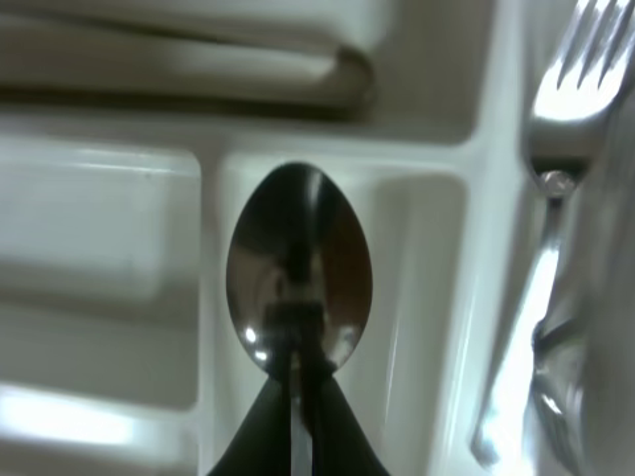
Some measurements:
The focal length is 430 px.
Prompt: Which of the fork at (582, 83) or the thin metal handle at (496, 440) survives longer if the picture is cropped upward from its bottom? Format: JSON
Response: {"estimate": "the fork"}

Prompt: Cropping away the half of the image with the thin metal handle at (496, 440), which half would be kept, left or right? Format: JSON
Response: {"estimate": "left"}

